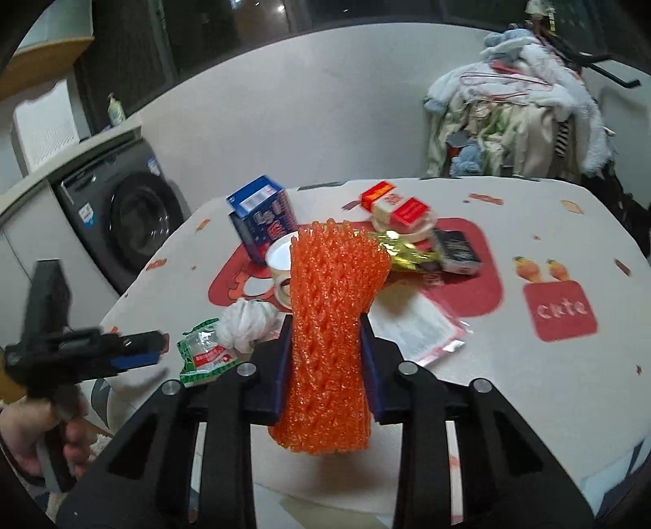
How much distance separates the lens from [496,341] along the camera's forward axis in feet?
0.586

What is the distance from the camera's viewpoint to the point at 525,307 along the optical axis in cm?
19.1

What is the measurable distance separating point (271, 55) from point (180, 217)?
0.895 m

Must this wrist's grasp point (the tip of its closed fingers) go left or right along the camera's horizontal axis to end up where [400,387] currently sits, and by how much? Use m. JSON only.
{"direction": "right", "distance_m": 0.023}

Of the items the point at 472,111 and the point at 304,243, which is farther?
the point at 472,111

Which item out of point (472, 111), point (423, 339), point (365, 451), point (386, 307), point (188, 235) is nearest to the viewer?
point (365, 451)

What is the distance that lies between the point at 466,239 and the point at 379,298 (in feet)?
0.442

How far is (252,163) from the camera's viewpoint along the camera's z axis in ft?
3.609

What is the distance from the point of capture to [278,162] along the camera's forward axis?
1106 mm

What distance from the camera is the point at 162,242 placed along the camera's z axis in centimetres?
101.0

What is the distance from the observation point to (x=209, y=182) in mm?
1148

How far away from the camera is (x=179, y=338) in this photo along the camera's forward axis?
0.274 meters

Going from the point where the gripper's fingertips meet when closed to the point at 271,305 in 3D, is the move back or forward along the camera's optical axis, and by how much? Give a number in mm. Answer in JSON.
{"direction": "forward", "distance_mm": 120}

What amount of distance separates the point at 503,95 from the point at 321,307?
2.953ft

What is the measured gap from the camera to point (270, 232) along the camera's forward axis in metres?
0.337

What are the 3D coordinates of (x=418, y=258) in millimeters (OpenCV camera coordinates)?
(87, -2, 225)

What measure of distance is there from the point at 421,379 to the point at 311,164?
1157 mm

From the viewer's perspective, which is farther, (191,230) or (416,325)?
(191,230)

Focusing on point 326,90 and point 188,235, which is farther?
point 326,90

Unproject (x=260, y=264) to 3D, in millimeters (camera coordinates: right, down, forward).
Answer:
(-95, 5, 353)

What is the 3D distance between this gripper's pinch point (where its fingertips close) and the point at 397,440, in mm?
110

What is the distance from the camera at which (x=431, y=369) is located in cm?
18.2

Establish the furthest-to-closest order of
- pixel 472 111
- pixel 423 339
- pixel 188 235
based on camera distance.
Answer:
1. pixel 472 111
2. pixel 188 235
3. pixel 423 339

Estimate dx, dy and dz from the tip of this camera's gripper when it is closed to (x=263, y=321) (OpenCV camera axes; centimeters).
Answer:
(-6.1, 2.2, 10.3)

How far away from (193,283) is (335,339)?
0.338m

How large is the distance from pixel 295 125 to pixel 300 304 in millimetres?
1092

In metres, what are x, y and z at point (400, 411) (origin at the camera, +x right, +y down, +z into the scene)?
(0.022, 0.045, 0.062)
